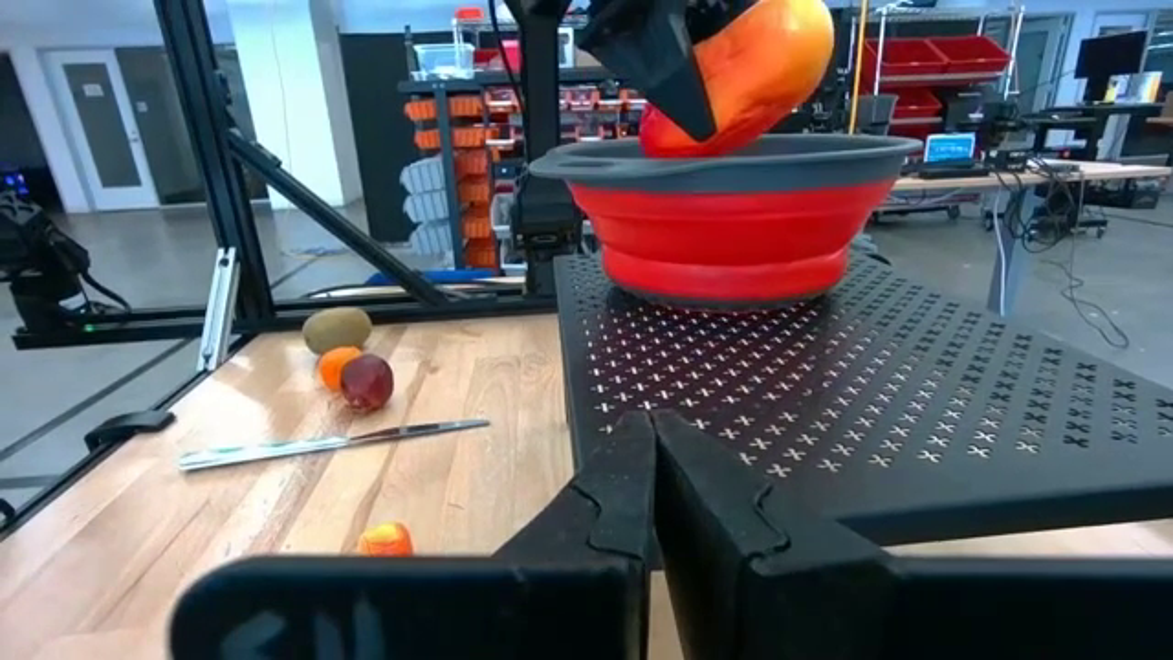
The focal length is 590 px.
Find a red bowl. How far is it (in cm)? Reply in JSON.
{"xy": [726, 230], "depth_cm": 27.2}
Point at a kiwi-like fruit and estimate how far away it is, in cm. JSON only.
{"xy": [336, 329], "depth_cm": 63.1}
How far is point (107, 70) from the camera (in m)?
4.835
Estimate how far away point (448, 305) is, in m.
0.747
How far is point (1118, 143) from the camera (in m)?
4.281
